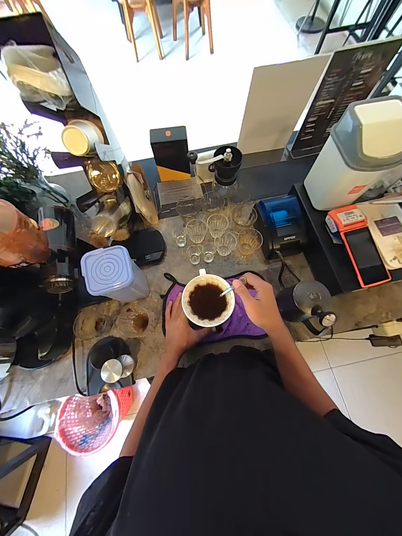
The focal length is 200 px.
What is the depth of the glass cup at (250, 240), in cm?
64.3
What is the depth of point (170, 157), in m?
0.66
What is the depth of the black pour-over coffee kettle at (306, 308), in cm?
52.5
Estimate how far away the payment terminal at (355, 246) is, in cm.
52.6
